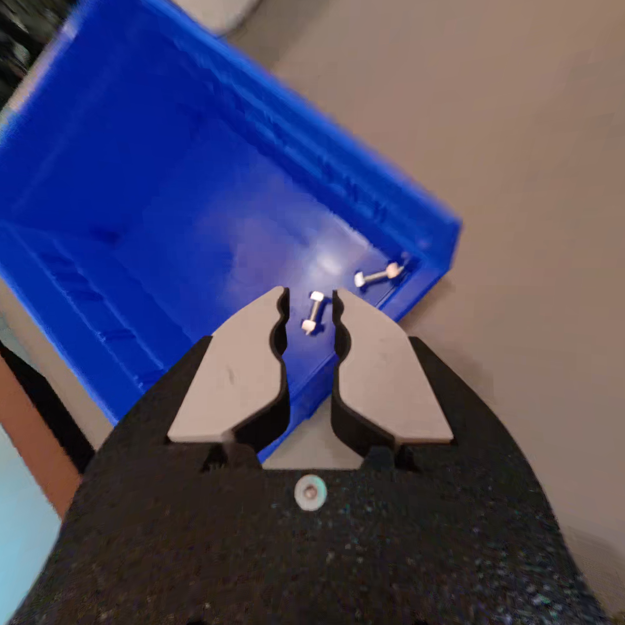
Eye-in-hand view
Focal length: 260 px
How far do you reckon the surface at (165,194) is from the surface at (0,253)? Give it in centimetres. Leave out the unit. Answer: 13.7
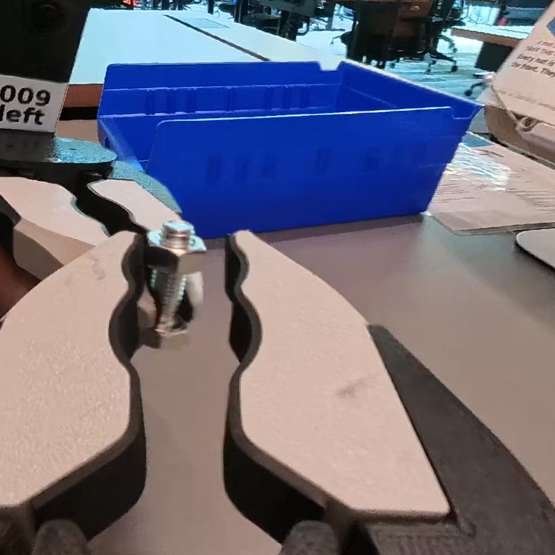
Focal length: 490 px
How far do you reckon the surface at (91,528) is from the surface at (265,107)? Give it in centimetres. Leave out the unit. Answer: 54.8
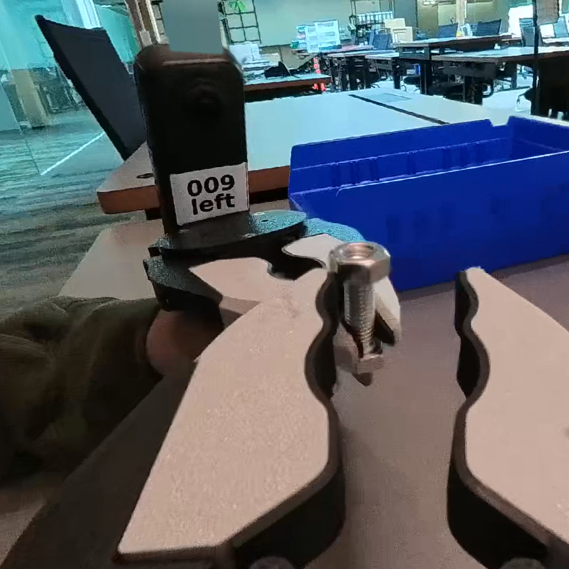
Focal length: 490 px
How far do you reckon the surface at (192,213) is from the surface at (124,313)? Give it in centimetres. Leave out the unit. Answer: 6.9
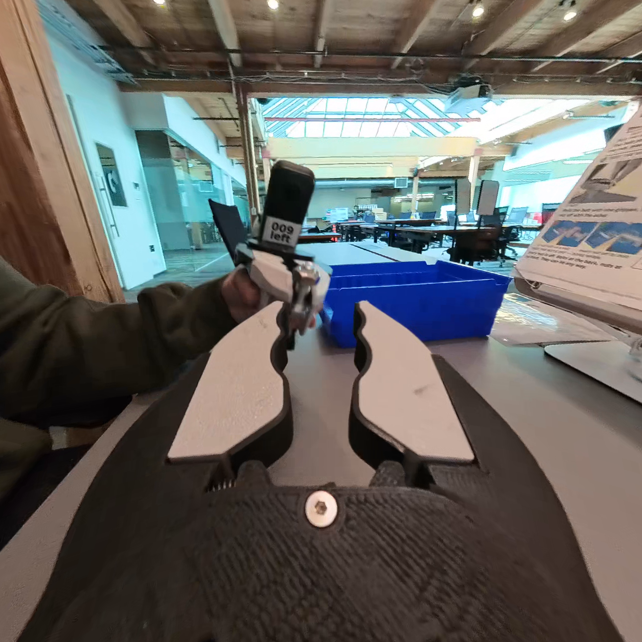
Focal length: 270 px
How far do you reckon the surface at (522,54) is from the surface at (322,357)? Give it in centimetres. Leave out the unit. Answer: 652.5
